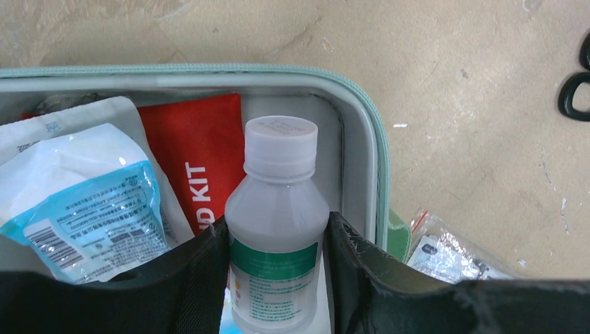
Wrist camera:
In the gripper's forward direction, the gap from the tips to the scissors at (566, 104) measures 3 inches.
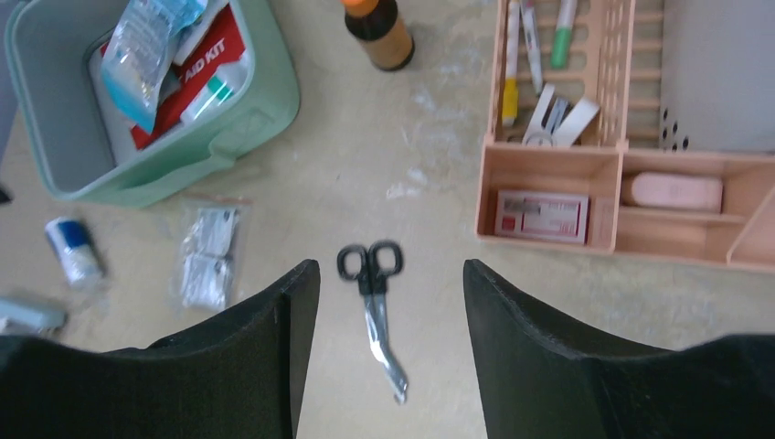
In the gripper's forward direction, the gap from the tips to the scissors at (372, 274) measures 4 inches.
